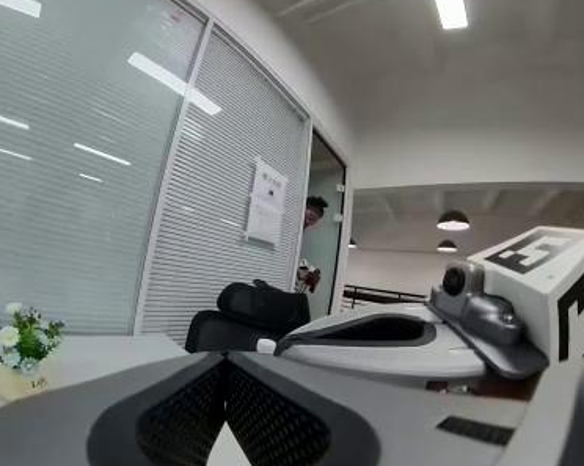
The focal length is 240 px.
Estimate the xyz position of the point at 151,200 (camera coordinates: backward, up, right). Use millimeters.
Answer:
(-801, 132, -537)

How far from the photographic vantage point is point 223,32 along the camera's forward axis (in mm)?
1074

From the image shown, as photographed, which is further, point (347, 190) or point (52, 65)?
point (347, 190)

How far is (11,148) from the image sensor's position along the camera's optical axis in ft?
1.199

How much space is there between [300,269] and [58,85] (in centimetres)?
186.9

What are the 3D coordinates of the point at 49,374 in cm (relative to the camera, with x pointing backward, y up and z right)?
(-27.3, -30.2, -46.8)

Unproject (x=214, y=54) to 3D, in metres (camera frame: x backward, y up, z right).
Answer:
(-1.050, 0.978, -0.363)

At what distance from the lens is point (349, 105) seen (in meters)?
2.641

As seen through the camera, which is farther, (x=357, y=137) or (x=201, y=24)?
(x=357, y=137)

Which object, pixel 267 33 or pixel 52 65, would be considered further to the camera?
pixel 267 33

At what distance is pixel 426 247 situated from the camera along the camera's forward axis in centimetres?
439.3

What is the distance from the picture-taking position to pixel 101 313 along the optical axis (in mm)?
632

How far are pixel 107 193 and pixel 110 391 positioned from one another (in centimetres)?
85.5

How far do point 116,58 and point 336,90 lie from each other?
224.7cm

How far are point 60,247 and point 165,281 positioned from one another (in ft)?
1.415

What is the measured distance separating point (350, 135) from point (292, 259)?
1.719 metres

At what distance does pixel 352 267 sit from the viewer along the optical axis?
490.1 cm

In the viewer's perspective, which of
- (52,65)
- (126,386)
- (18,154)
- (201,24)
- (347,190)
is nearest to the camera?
(126,386)

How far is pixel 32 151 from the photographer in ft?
1.387

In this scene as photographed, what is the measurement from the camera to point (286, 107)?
1.624 metres

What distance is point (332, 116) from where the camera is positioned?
221.5cm

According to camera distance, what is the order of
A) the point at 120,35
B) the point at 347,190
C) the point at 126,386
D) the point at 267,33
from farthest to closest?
the point at 347,190
the point at 267,33
the point at 120,35
the point at 126,386

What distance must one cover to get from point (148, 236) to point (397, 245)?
4469mm
